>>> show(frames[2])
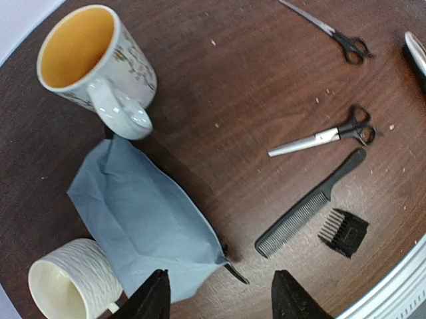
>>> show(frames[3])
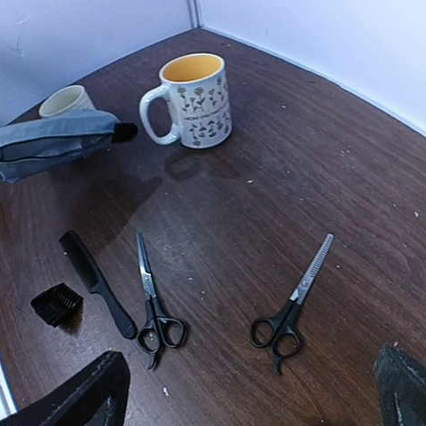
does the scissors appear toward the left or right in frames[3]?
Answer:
right
